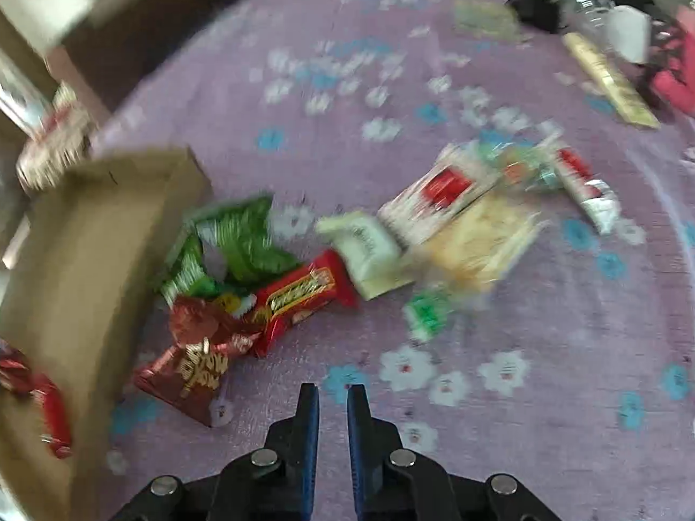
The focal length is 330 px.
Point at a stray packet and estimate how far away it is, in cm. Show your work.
Location: (319, 282)
Opposite edges: (257, 324), (346, 274)
Size in pixels = √((346 - 257)² + (324 - 274)²) = 102 px
Physical size ≈ 5.2 cm
Depth = focal length × physical size / size in pixels = 330 × 5.2 / 102 = 16.8 cm
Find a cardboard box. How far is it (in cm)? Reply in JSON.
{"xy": [101, 239], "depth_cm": 23.1}
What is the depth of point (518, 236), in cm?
14.7
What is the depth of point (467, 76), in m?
0.214
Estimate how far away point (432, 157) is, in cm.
19.3
